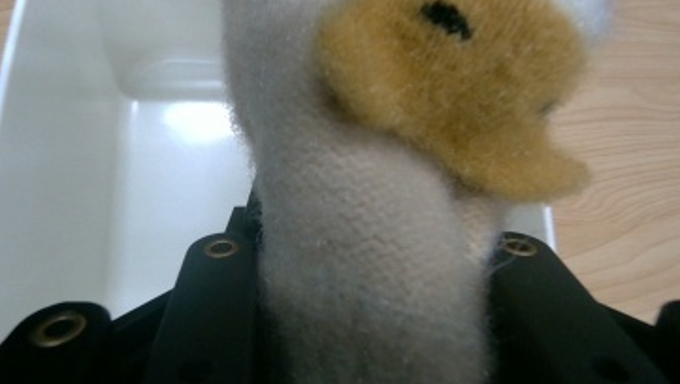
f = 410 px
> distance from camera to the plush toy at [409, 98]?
6.4 centimeters.
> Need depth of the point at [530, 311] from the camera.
6.4 centimeters.
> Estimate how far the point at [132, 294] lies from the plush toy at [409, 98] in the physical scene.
20.7 centimeters.
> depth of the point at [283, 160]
6.7 centimeters.
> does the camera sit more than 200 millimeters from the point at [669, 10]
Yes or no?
Yes.
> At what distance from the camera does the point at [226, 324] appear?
6.0 centimeters.
